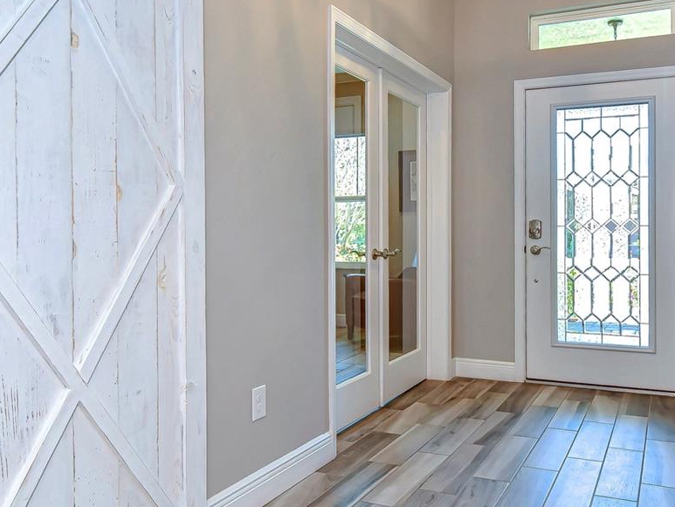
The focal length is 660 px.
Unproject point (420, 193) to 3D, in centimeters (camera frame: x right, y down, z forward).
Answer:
(56, -40, 437)

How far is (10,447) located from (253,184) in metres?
1.23

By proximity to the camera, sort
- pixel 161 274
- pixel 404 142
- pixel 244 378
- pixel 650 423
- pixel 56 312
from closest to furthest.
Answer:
pixel 56 312 < pixel 161 274 < pixel 244 378 < pixel 650 423 < pixel 404 142

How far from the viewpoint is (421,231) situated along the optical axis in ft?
14.4

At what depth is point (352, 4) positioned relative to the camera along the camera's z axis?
3.17m

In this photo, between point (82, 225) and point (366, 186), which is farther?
point (366, 186)

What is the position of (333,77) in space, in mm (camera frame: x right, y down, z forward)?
(-16, -814, 3005)

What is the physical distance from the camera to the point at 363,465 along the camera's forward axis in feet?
9.57

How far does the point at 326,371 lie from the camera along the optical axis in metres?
3.01

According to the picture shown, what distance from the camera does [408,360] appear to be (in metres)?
4.19

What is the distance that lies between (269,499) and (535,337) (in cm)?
241

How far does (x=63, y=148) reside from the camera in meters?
1.69

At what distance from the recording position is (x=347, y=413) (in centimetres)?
344

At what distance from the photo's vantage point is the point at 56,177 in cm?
167

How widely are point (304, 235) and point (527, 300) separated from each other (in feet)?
6.95

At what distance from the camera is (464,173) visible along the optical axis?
452 centimetres

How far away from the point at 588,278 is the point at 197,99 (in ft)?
9.79

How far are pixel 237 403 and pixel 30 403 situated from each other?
88cm

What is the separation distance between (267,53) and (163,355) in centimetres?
121

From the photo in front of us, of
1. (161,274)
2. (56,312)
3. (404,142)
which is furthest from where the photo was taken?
(404,142)

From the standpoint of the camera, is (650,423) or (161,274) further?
(650,423)

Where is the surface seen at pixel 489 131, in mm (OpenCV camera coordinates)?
(1043, -838, 4438)
